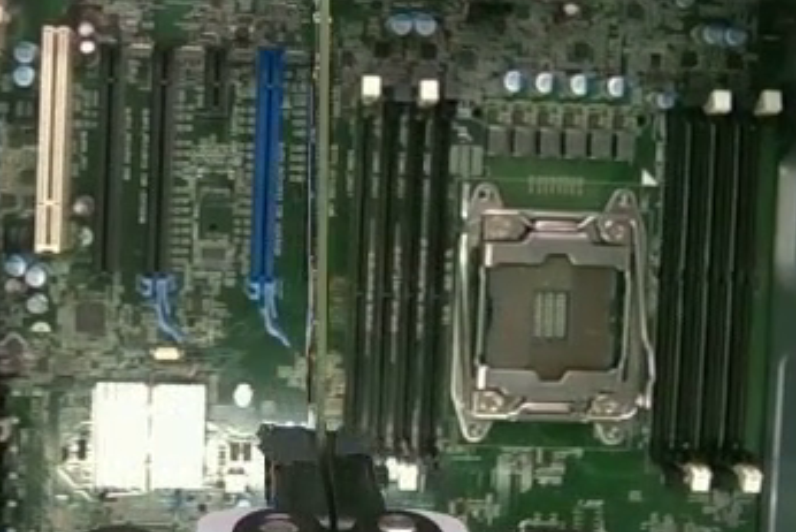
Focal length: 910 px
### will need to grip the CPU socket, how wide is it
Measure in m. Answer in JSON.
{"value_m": 0.078}

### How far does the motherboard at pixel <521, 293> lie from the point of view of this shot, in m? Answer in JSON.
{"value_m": 0.359}

